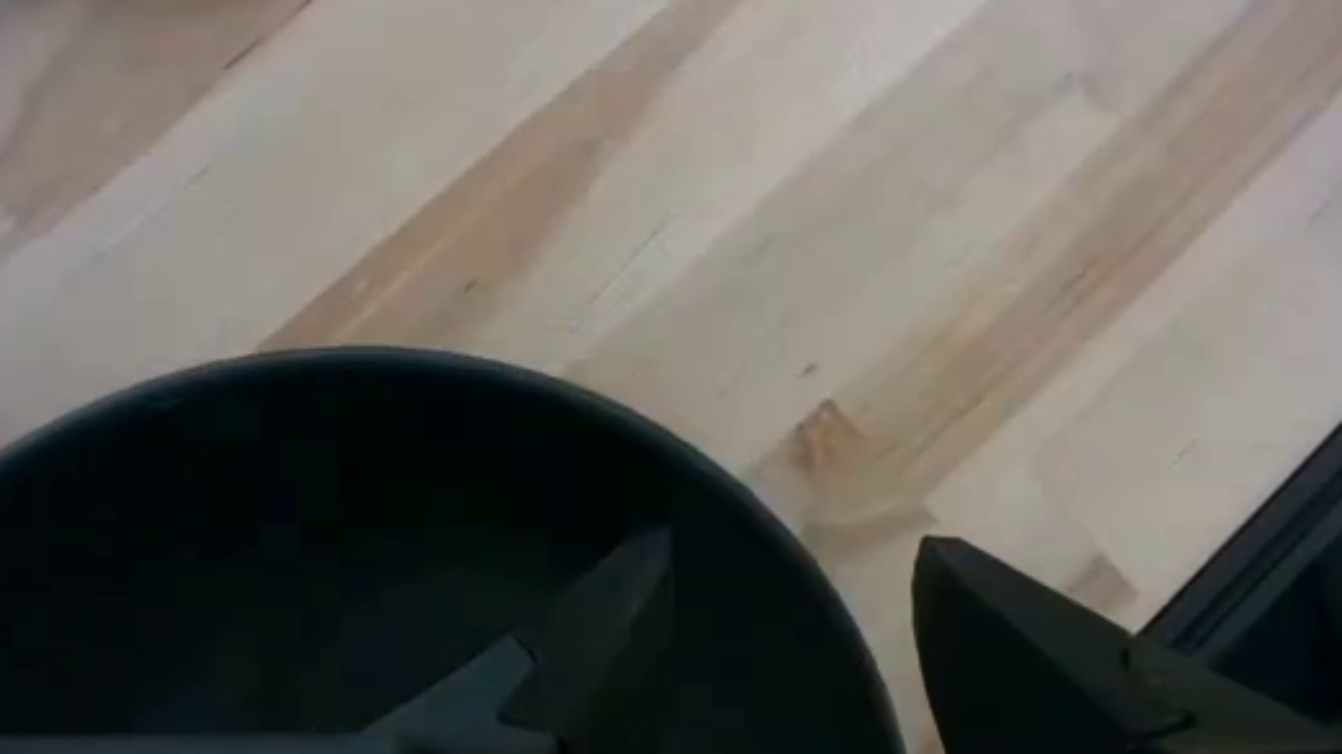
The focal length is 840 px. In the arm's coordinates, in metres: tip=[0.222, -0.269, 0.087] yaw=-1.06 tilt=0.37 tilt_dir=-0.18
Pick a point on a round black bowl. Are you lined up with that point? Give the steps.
Round black bowl: at (274, 566)
Going straight down, the gripper lands at: (715, 503)
Gap right in the image ≈ -0.082 m
Gap up in the image ≈ -0.014 m
Image right, in the arm's axes = (cos(yaw), sin(yaw)) = (cos(-1.06), sin(-1.06)) = (0.489, -0.872)
Image up, in the arm's axes = (-sin(yaw), cos(yaw)) = (0.872, 0.489)
Move = gap right × image right + gap up × image up = -0.082 × (0.489, -0.872) + (-0.014) × (0.872, 0.489) = (-0.052, 0.065) m
Goal = tip + move = (0.222, -0.269) + (-0.052, 0.065) = (0.170, -0.204) m
Length of the move = √((-0.052)² + 0.065²) = 0.083 m
Lined up (within 0.02 m)? 0.083 ≥ 0.02, so no
